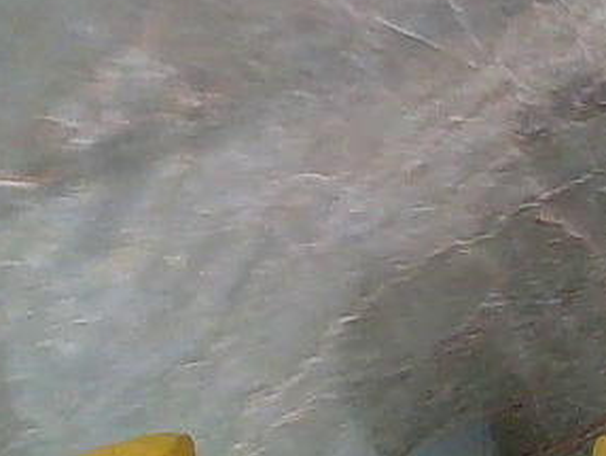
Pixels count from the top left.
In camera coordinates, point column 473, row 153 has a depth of 13cm.
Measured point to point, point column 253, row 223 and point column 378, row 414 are 4cm apart.
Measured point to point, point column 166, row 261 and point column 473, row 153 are 6cm apart.
